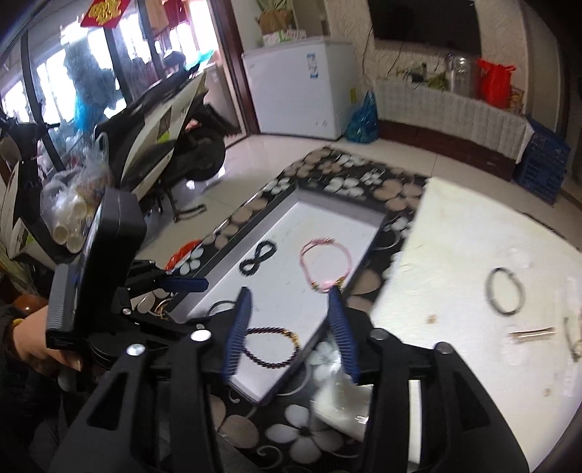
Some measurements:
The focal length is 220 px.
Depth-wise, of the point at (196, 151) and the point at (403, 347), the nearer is the point at (403, 347).
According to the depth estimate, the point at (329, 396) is 11.2 centimetres from the camera.
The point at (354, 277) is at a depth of 24.3 centimetres.
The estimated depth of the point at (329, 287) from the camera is 26.6 centimetres.
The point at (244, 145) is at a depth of 186.8 centimetres.
